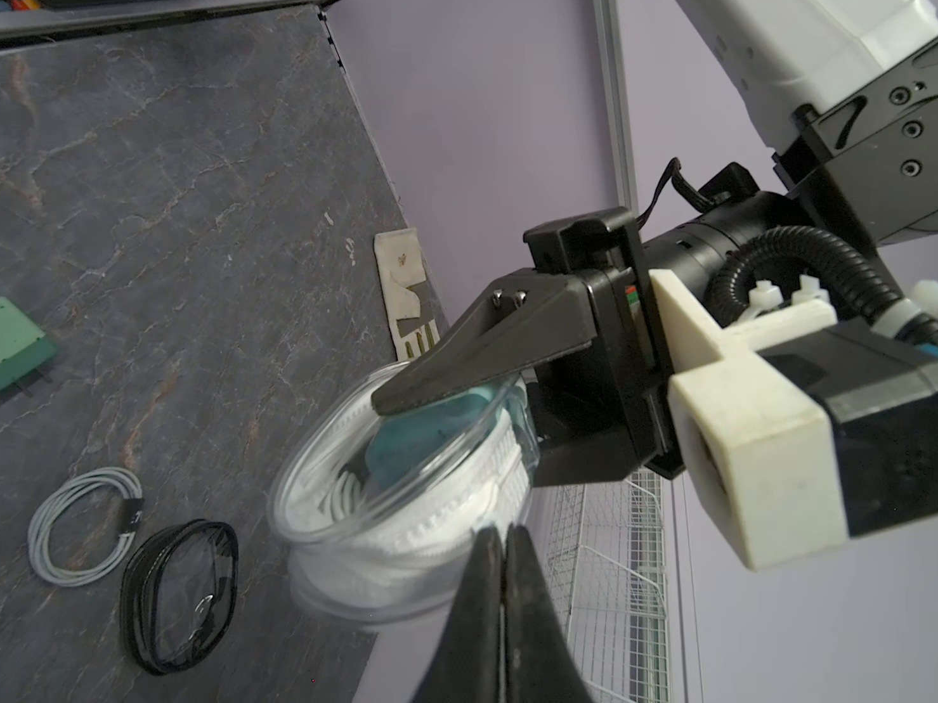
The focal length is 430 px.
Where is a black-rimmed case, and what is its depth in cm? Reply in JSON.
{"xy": [180, 599], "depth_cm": 38.6}
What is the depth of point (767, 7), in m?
0.163
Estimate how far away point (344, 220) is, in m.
0.620
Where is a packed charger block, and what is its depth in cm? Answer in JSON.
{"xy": [411, 454], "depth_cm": 11.7}
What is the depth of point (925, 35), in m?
0.145
